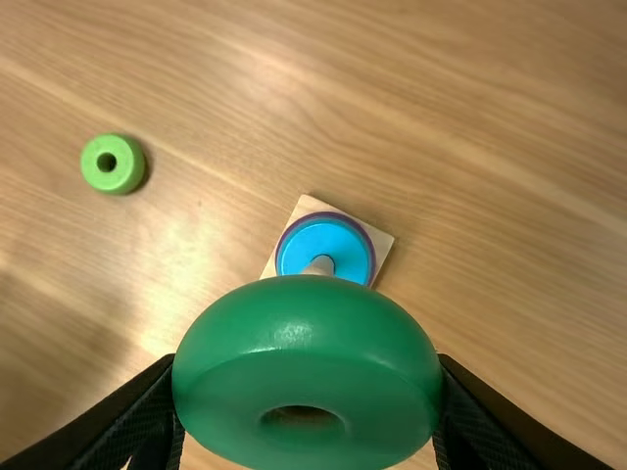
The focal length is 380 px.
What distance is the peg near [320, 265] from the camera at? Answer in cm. 22.5 centimetres
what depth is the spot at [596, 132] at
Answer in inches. 12.3 inches
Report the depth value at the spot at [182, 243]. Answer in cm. 33.6 centimetres
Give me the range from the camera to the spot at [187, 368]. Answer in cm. 7.8 centimetres
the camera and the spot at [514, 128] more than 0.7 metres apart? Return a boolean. false
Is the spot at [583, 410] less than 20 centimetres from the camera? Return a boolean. false
